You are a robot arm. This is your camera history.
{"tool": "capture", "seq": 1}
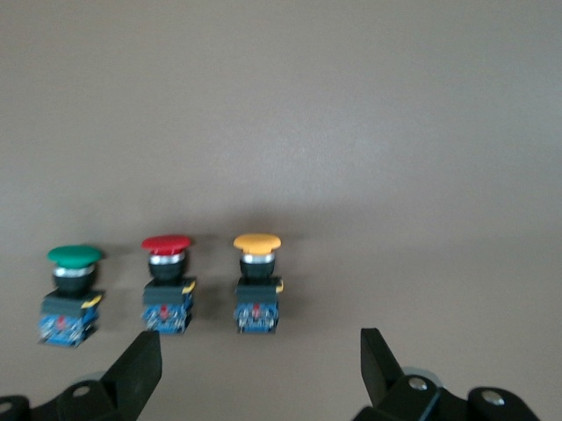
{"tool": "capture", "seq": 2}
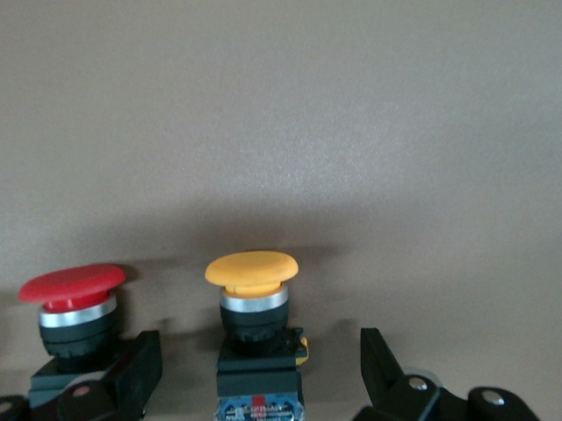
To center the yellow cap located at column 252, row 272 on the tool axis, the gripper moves 2 mm to the left and 37 mm up.
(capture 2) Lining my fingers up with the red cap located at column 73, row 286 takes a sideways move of 76 mm to the left.
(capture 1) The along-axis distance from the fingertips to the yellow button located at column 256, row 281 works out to 121 mm.
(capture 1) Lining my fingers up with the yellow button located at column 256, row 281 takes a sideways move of 10 mm to the left.
